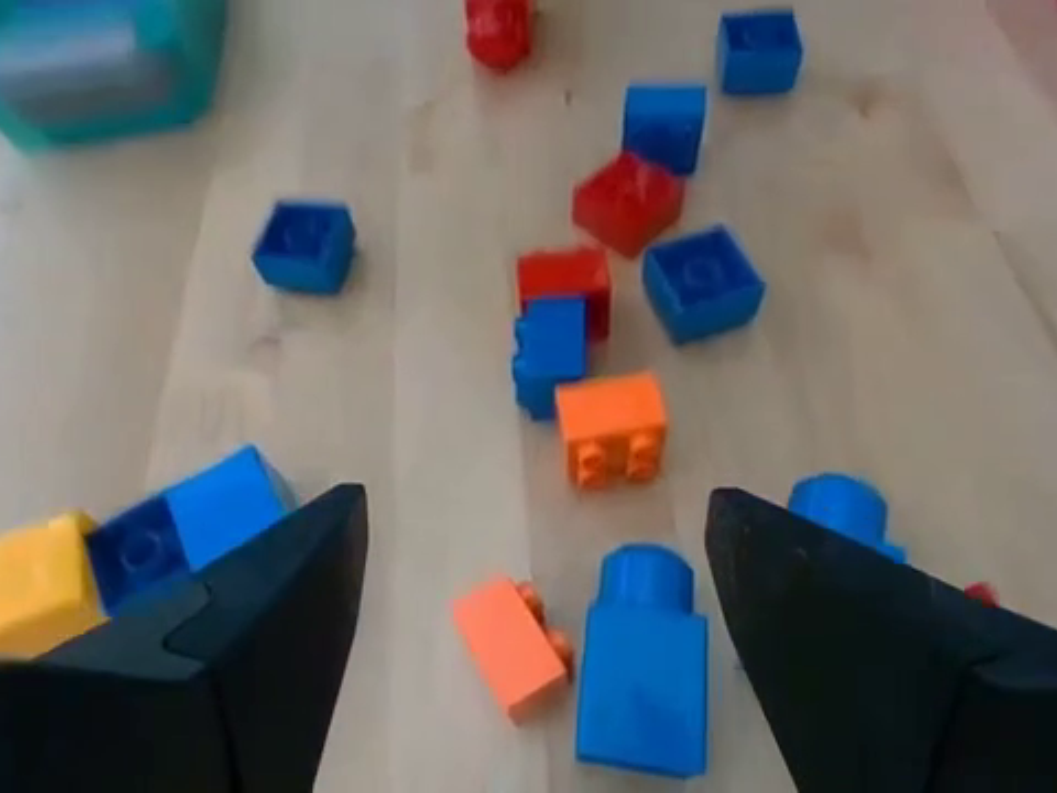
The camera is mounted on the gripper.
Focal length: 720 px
What would you say the width of the orange block at column 615, row 430 is?
Probably around 32 mm.
The orange block at column 615, row 430 from the blue block at column 641, row 659, distance?
approx 67 mm
Tell me the distance between the camera and the orange block at column 615, row 430.
Approximately 216 mm.
